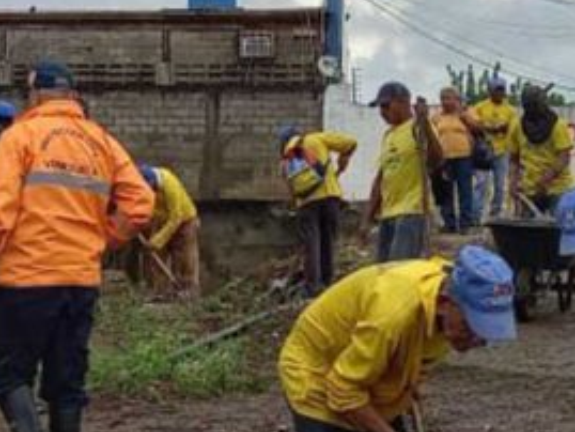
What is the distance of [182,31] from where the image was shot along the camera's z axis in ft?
58.9

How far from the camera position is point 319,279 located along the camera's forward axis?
1096 centimetres

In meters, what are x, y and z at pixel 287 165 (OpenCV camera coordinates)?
(0.00, -0.42, 10.79)

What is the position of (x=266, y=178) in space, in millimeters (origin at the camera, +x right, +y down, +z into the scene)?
(-289, -518, 17835)

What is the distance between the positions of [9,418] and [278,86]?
1272 cm

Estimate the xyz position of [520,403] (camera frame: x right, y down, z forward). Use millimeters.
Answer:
(1382, 1110, 7539)

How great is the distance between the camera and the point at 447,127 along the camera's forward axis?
13.1 m

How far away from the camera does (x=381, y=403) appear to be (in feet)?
12.7

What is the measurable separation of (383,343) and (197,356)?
202 inches

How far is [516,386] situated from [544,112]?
2.70 meters

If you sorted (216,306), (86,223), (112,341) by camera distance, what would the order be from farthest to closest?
(216,306), (112,341), (86,223)

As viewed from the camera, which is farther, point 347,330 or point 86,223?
point 86,223

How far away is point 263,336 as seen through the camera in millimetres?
9715

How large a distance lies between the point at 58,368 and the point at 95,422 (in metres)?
1.83

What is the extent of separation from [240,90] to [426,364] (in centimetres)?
1418

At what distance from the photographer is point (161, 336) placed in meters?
9.25

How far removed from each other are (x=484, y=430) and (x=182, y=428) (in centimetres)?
164

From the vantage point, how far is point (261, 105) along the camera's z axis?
17.9 m

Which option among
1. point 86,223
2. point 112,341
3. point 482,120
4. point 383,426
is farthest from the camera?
point 482,120

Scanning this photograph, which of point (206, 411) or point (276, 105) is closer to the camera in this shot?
point (206, 411)

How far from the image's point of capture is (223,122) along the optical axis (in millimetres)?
17923

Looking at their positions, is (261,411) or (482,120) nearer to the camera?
(261,411)

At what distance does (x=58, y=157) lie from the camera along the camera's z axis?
5452mm
